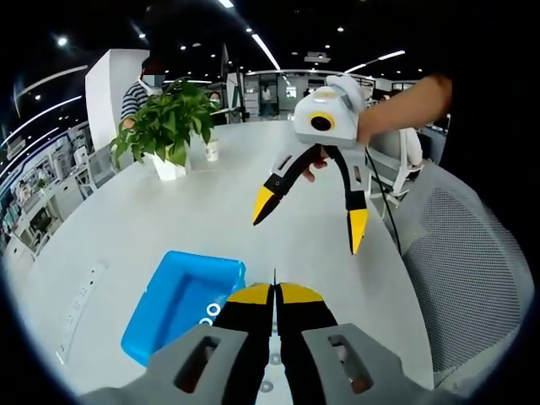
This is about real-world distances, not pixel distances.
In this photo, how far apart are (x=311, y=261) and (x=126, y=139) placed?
586mm

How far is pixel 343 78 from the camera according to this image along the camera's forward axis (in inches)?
6.15

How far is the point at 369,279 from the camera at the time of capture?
22.1cm

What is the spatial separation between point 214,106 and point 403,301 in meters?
0.683

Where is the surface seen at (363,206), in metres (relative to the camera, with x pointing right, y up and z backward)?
(0.102, -0.004, -0.183)

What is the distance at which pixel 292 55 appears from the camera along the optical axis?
401.0 centimetres

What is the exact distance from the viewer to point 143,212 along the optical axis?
40.0 centimetres

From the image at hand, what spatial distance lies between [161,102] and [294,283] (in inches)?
24.40

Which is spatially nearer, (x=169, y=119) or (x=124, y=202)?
(x=169, y=119)

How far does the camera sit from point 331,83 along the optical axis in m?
0.171

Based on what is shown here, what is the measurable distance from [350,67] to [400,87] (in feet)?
6.356

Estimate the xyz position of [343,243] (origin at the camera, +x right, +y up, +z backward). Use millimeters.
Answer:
(124, -71, -290)

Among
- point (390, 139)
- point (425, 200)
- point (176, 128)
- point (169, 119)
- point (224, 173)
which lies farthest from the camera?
point (390, 139)

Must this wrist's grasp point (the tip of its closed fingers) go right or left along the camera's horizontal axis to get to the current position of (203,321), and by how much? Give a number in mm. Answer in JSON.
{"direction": "left", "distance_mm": 92}

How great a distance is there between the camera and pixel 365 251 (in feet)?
0.876

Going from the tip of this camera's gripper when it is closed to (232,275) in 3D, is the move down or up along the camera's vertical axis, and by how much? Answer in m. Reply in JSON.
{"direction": "down", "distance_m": 0.037}

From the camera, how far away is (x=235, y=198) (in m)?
0.431

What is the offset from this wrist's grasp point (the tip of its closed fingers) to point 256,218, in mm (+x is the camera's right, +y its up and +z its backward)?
(-24, 39, -107)

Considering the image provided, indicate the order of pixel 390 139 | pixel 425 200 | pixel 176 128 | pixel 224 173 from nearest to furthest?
pixel 425 200, pixel 176 128, pixel 224 173, pixel 390 139

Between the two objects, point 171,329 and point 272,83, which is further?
point 272,83

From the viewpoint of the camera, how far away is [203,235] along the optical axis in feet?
1.063

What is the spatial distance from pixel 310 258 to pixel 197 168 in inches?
21.63

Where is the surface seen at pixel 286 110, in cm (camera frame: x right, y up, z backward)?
(44.4, 304.8, -535.5)

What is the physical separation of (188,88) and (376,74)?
22.293 ft

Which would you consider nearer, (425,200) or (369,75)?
(425,200)

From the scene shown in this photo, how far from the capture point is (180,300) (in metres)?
0.203

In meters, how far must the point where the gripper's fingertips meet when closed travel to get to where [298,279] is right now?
0.136
